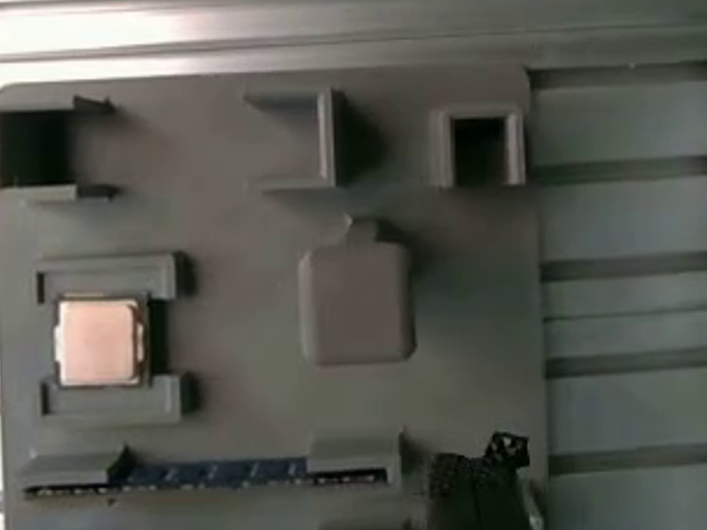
the small square cpu at (99, 330) span across = 0.033 m
the small square cpu at (99, 330) camera range = 0.357 m
